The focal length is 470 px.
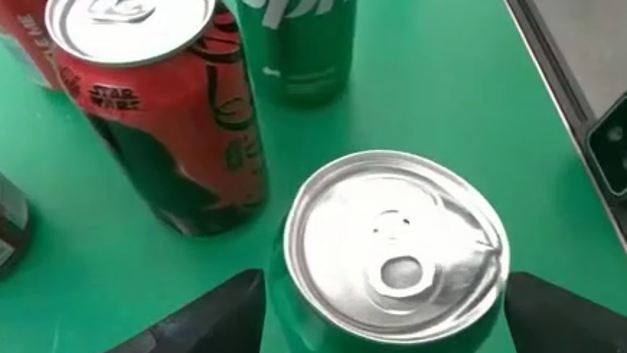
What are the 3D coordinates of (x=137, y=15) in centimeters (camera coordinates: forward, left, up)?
(15.8, 5.7, 5.2)

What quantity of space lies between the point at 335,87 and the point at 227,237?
11.1 centimetres

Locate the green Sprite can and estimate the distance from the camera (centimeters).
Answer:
(394, 270), 10.8 centimeters

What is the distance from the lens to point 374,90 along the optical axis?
11.92 inches

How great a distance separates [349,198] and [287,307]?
0.032 m

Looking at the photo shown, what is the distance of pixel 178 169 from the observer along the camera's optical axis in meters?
0.186

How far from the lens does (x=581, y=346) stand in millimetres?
73

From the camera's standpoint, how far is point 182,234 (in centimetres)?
25.1

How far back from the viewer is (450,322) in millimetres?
102

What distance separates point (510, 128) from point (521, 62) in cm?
6.0

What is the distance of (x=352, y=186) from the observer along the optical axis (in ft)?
0.398

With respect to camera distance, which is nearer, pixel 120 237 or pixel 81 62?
pixel 81 62

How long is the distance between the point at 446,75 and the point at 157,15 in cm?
20.5

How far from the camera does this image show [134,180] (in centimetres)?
20.3

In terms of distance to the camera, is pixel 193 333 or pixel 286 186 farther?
pixel 286 186

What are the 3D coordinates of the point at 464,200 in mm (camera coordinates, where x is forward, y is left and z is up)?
(118, -39, -6)

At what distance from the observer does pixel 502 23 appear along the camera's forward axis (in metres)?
0.336

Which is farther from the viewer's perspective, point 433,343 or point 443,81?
point 443,81
